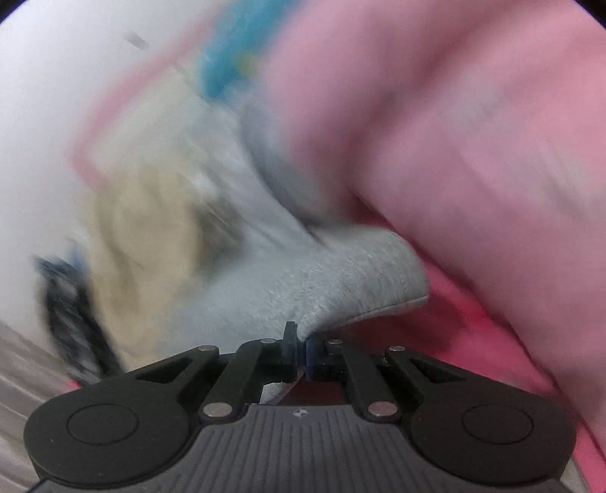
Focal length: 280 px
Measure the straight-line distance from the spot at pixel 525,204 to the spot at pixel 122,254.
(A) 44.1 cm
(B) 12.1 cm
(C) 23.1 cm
(A) 44.1 cm
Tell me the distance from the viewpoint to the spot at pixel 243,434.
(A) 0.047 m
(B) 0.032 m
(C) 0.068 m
(A) 0.047 m
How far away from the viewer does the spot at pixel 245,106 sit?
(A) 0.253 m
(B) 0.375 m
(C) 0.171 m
(A) 0.253 m
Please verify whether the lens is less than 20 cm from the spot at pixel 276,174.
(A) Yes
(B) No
(B) No
